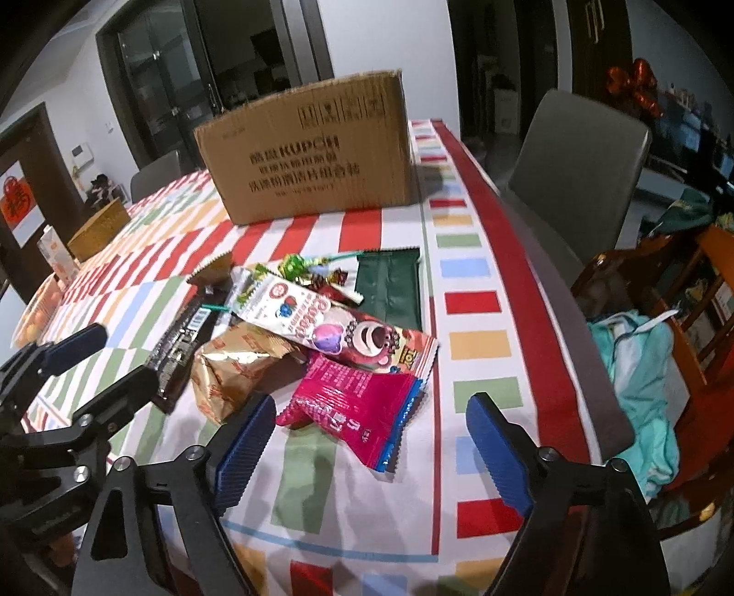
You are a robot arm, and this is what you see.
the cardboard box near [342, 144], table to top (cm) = 14.5
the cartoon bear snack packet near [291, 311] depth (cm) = 17.5
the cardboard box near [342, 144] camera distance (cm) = 23.7
